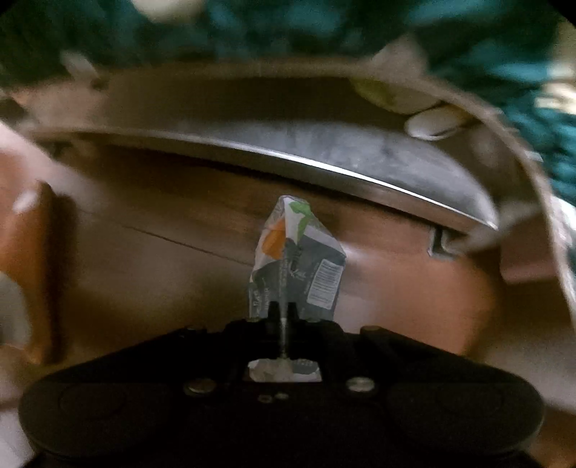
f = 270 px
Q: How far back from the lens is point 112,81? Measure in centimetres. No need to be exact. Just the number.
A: 19
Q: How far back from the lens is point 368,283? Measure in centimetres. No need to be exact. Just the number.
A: 25
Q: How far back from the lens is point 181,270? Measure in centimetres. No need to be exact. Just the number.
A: 26
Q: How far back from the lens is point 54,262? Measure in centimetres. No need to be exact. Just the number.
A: 26
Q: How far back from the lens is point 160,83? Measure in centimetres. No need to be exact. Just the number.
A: 18
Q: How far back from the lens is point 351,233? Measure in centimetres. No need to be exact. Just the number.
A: 26
